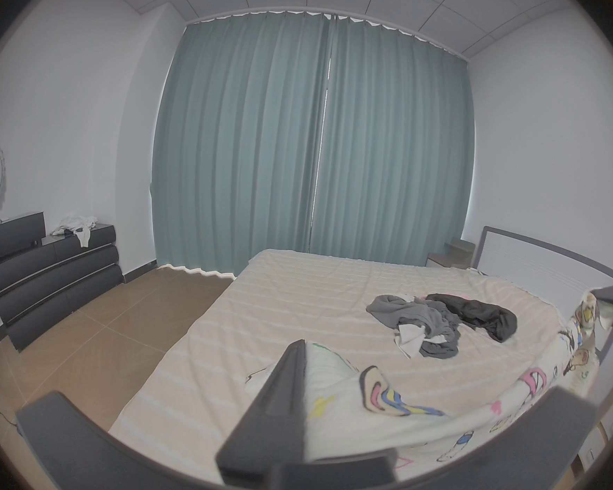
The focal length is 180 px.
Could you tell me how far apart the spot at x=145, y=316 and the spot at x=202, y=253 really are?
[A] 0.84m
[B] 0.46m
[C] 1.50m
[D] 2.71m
[A]
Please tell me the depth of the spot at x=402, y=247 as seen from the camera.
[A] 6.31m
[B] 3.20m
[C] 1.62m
[C]
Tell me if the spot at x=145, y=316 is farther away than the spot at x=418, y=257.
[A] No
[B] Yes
[A]
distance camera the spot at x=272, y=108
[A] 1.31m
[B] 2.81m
[A]
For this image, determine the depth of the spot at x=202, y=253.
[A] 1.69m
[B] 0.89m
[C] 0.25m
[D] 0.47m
[A]
